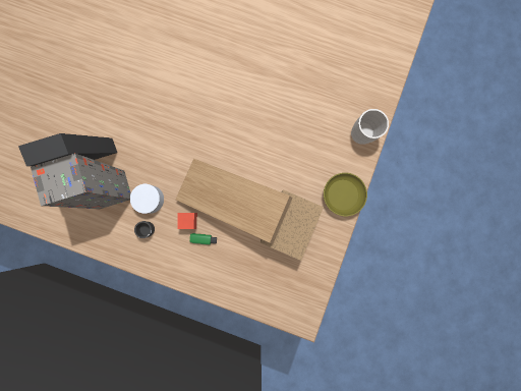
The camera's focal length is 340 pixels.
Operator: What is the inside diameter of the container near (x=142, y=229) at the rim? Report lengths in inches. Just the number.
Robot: 1
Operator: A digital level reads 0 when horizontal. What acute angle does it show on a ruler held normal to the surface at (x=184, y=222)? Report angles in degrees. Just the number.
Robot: 90
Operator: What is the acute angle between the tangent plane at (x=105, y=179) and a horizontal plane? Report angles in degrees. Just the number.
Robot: 90
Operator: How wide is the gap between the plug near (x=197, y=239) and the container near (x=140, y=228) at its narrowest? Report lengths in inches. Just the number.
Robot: 3
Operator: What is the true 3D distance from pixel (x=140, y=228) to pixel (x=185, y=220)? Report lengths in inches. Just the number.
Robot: 4
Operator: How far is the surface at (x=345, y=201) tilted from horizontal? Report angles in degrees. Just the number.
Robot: 0
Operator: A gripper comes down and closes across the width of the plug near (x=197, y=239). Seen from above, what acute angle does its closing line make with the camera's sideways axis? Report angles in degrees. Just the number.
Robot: 85
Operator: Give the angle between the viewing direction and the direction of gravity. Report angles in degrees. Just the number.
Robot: 4
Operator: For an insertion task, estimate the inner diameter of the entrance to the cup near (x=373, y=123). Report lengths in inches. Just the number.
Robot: 2
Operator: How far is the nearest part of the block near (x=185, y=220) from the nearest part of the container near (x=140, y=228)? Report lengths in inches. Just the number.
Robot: 2
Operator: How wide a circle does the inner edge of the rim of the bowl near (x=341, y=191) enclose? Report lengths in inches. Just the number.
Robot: 3
